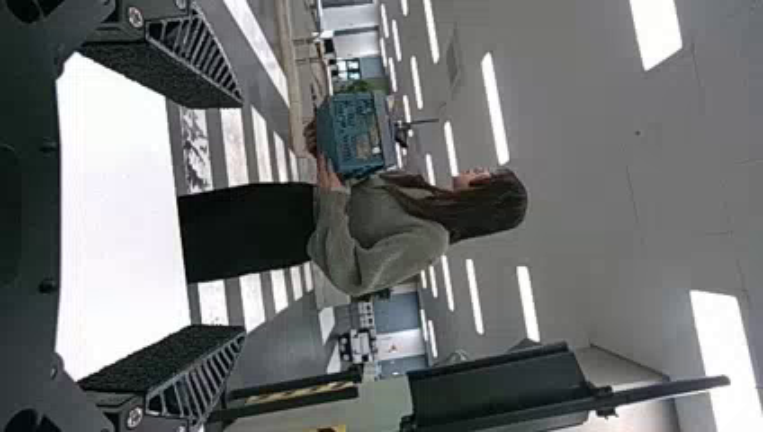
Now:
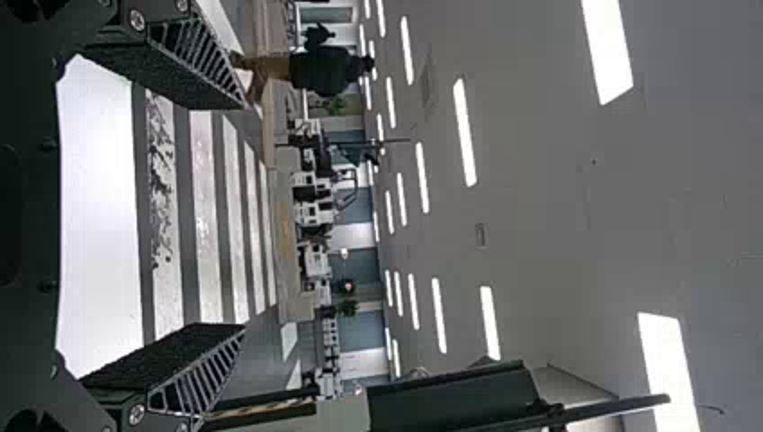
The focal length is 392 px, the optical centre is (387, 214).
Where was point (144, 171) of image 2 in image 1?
[182, 167]
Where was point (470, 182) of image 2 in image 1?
[502, 161]
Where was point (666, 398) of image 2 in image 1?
[725, 380]
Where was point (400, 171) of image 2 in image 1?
[429, 152]
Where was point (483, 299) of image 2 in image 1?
[519, 279]
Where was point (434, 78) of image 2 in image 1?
[461, 55]
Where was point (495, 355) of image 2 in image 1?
[534, 334]
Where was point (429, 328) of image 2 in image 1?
[465, 309]
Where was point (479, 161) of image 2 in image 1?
[511, 139]
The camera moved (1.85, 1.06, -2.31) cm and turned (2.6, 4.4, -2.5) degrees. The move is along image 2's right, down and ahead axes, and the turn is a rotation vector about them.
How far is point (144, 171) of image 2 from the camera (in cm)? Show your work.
Match in image 1: (182, 167)
Lens distortion: small
With the camera's turn undone = (182, 167) rotated by (-2.6, -4.4, 2.5) degrees = (145, 173)
Disparity in y = 173 - 171 = 2 px, too small to triangulate
Estimated depth ~ 232.9 cm
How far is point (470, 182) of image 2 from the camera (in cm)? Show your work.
Match in image 1: (502, 161)
Lens distortion: small
With the camera's turn undone = (502, 161) rotated by (-2.6, -4.4, 2.5) degrees = (471, 184)
Disparity in y = 184 - 182 = 2 px, too small to triangulate
Estimated depth ~ 457.3 cm
